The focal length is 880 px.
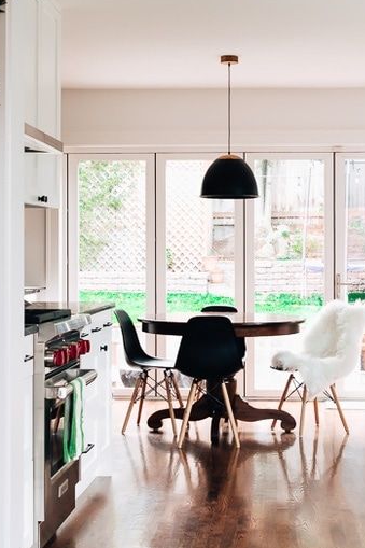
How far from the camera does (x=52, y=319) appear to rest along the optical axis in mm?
3670

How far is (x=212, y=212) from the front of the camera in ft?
24.4

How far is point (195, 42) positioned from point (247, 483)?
276 centimetres

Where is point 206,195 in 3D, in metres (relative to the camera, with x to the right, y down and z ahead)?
(0.16, -0.53, 5.95)

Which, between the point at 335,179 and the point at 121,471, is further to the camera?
the point at 335,179

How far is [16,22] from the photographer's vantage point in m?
2.44

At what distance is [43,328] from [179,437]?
2.57 meters

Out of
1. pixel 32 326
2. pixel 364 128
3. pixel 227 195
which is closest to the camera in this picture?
pixel 32 326

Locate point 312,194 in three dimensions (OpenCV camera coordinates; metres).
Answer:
(1.10, -0.67, 7.38)

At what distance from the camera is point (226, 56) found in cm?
596

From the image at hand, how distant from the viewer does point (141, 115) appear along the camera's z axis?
7.30 m

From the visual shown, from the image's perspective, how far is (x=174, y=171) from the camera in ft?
24.4

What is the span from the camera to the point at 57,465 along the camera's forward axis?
12.4 ft

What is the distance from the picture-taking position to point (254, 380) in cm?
736

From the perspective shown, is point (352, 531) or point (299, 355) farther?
point (299, 355)

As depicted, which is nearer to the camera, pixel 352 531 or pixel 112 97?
pixel 352 531

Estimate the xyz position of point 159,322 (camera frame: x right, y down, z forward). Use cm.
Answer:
(-15, 32, 576)

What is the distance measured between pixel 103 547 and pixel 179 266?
153 inches

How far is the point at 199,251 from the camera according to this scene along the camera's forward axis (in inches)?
293

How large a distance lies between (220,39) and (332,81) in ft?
5.49

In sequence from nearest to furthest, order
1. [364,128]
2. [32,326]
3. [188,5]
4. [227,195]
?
[32,326]
[188,5]
[227,195]
[364,128]

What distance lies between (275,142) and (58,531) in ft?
13.5

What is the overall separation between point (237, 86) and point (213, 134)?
1.41 feet
